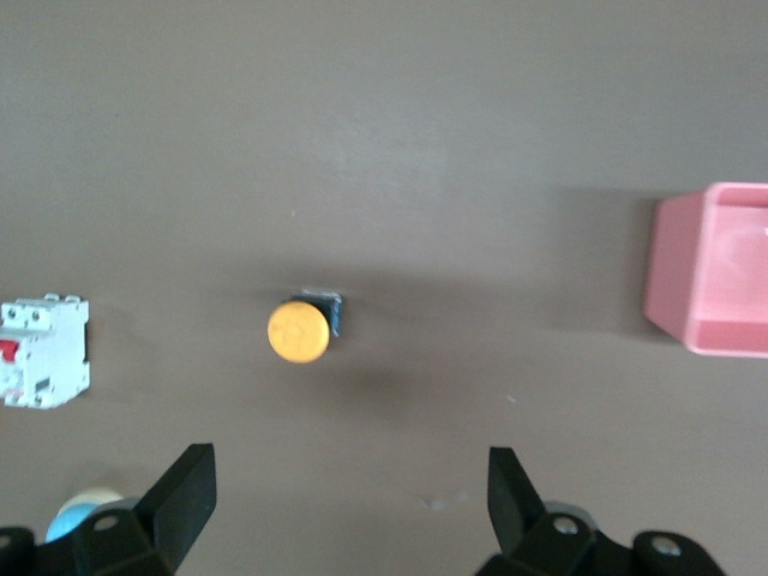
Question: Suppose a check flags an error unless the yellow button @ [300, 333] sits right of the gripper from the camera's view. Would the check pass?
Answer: No.

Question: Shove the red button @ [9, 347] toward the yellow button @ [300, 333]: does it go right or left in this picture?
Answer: Right.

